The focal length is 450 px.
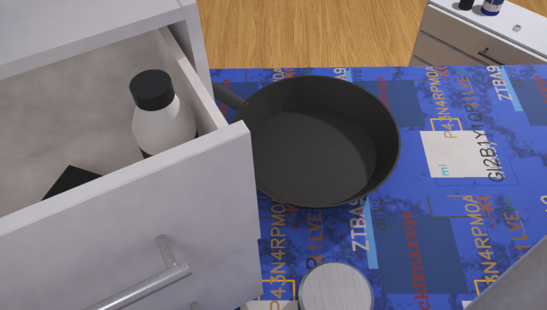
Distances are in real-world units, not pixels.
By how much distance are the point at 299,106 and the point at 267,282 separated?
29.3cm

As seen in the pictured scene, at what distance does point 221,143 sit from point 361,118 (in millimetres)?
452

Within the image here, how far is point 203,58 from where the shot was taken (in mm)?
381

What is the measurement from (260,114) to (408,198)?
9.89 inches

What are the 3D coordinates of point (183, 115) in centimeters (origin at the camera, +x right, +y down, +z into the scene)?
(-6.9, -3.0, 34.1)

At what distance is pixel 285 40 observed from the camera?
207.9cm

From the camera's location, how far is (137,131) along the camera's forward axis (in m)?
0.340

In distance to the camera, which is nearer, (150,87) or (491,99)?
(150,87)

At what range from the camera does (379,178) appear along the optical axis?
60.3 cm

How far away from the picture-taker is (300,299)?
500 millimetres

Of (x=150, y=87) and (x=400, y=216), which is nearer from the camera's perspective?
(x=150, y=87)

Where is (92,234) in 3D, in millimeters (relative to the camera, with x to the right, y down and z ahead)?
(-112, 49, 276)

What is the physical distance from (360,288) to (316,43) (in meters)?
1.697

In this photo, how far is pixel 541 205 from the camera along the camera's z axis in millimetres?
603

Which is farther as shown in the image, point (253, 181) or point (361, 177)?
point (361, 177)

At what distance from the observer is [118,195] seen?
261mm

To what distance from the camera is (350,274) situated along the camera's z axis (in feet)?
1.688
